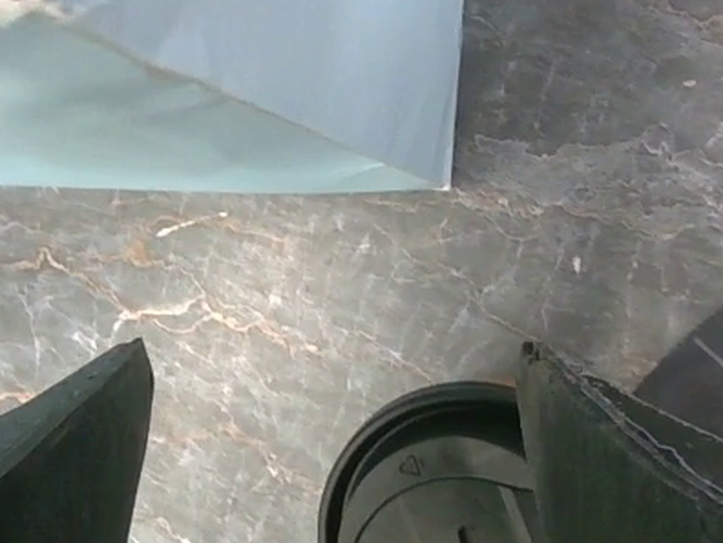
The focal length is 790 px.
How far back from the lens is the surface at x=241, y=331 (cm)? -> 32.9 centimetres
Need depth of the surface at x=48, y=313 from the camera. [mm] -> 350 millimetres
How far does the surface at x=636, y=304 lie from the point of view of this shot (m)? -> 0.292 metres
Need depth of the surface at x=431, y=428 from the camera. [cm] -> 21.3 centimetres
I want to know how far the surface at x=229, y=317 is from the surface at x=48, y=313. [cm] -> 8.7 centimetres
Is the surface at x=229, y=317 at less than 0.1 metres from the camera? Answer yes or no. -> no
